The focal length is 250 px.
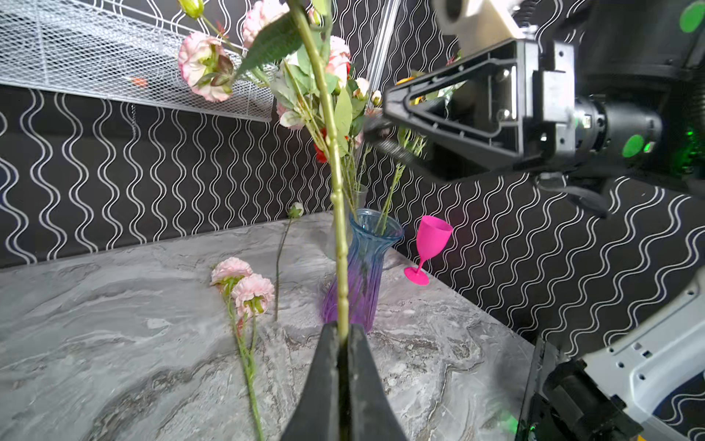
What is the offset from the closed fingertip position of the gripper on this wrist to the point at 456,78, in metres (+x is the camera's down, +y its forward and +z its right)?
(-0.121, 0.051, 0.065)

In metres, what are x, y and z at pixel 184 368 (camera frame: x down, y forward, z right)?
(0.221, 0.357, -0.235)

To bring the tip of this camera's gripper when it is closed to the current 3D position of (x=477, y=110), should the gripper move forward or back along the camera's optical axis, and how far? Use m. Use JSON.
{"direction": "forward", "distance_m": 0.061}

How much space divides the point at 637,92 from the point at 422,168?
0.151 meters

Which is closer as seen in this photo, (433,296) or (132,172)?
(132,172)

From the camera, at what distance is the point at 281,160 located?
0.770m

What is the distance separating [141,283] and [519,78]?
24.23 inches

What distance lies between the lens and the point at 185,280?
0.496 m

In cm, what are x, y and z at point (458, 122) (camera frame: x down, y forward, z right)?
(-6.0, 19.1, 8.7)

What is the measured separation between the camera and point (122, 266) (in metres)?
0.484

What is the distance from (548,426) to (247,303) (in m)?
0.500

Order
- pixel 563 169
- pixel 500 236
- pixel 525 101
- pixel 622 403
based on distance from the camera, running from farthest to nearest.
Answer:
pixel 500 236 > pixel 622 403 > pixel 563 169 > pixel 525 101

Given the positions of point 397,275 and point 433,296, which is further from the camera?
point 397,275

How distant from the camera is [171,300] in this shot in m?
0.448

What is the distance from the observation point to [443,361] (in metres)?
0.486

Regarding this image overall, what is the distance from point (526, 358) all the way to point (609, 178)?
52.5 cm

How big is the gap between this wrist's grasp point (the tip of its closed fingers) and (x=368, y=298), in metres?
0.369

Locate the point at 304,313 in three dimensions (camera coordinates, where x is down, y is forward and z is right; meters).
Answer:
(0.204, 0.503, -0.086)

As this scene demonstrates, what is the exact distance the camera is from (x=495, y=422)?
406mm

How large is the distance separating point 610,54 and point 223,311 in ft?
1.876

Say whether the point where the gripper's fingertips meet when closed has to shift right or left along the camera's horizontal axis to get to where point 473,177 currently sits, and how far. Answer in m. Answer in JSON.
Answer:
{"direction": "right", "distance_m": 0.093}

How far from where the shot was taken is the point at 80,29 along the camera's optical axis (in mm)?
316

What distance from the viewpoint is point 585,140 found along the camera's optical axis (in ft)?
0.543

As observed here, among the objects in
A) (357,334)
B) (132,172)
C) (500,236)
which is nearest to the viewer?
(357,334)

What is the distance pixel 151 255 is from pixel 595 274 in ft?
3.159

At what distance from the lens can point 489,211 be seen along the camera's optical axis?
2.185 ft

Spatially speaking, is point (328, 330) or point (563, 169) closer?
point (328, 330)
